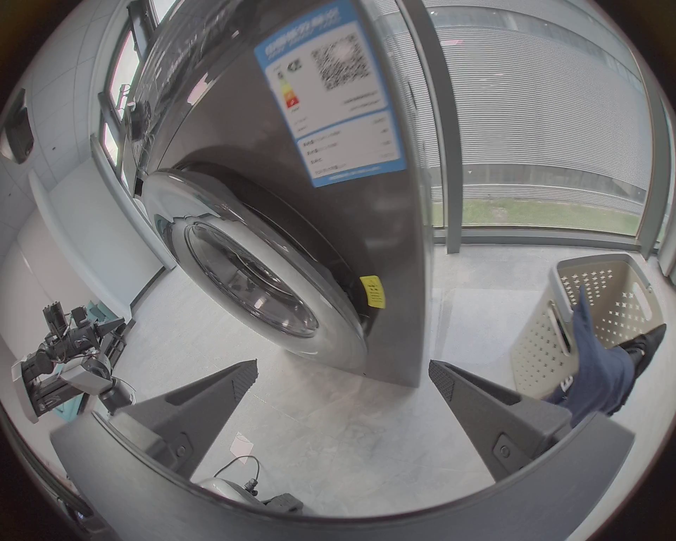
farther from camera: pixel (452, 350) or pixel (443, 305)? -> Pixel (443, 305).
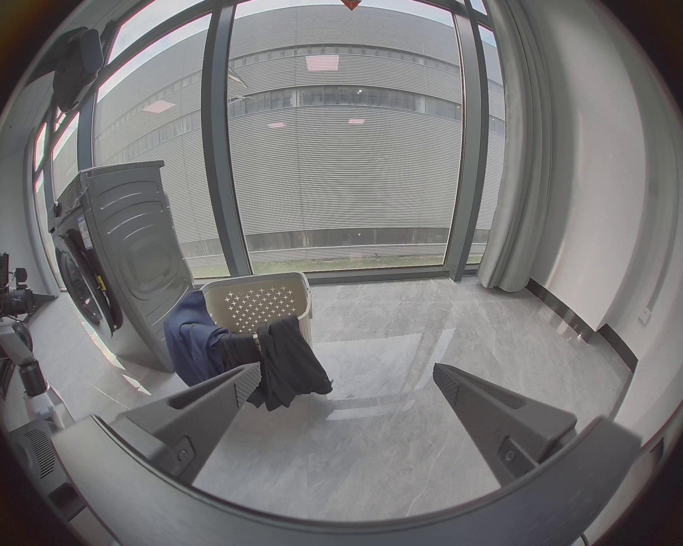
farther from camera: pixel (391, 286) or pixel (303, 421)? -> Pixel (391, 286).
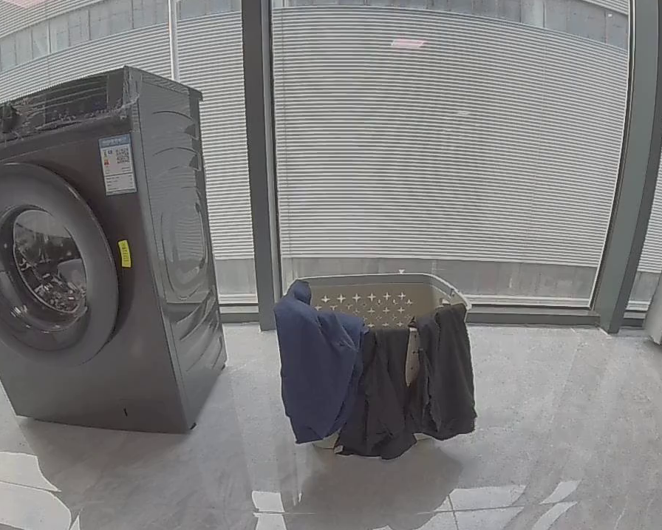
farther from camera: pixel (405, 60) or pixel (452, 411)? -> Pixel (405, 60).
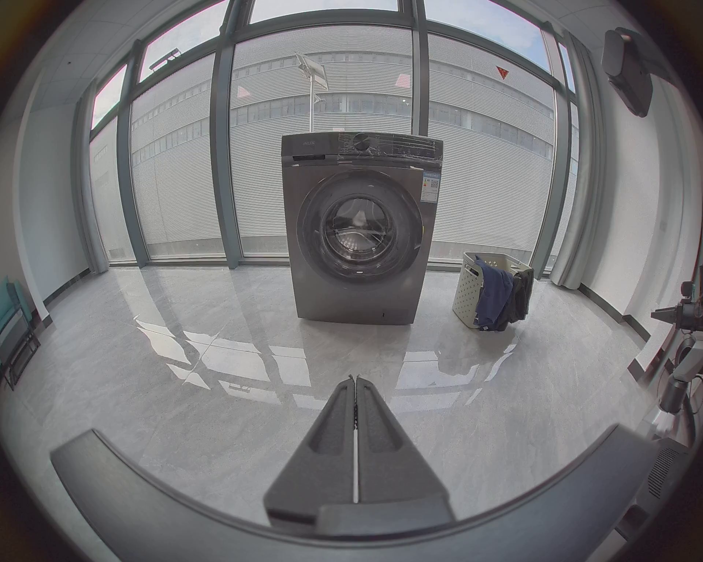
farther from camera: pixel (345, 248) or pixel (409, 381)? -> Pixel (345, 248).
